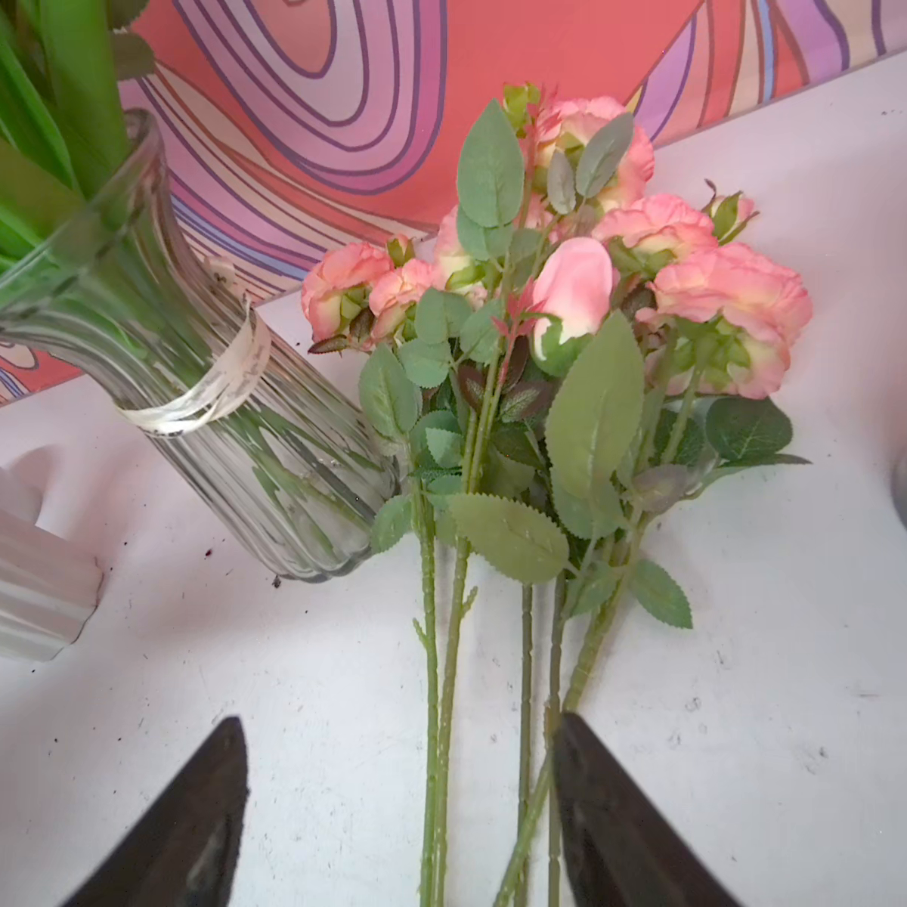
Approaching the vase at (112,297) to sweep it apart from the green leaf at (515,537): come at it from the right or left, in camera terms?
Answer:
Right
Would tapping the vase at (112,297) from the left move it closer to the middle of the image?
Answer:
Yes
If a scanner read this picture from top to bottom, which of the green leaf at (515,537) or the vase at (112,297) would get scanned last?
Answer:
The green leaf
